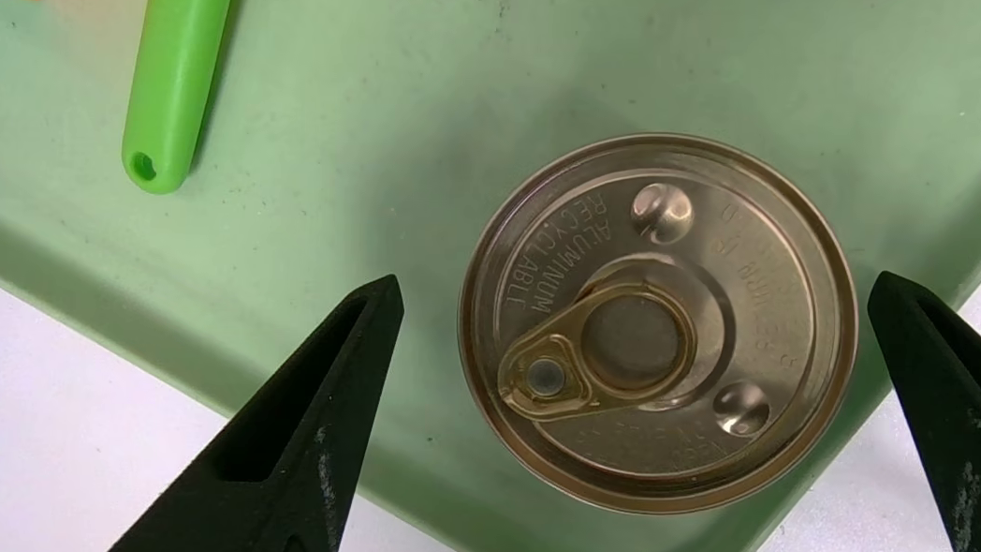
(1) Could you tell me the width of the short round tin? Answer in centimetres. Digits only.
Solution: 7.3
